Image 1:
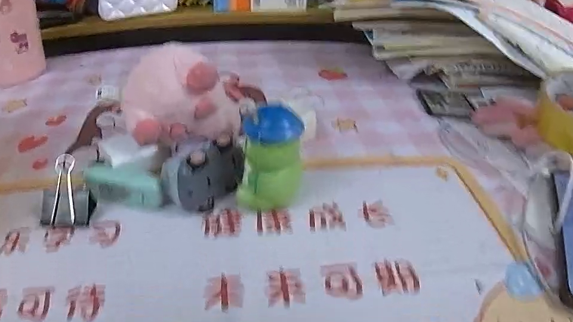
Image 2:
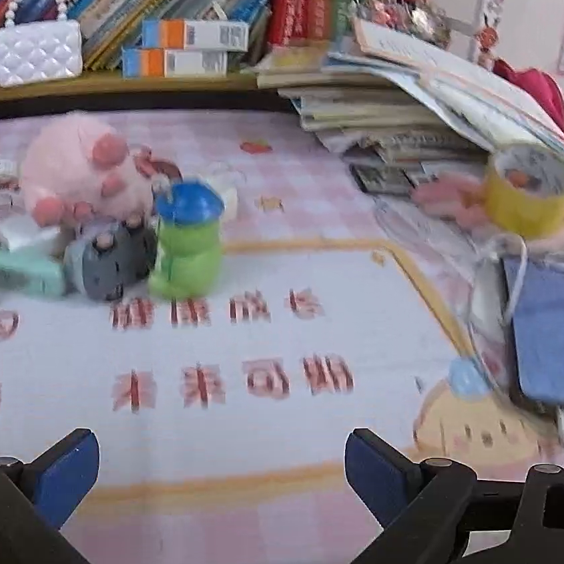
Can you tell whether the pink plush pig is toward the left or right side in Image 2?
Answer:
Left
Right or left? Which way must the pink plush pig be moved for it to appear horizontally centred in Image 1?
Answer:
Right
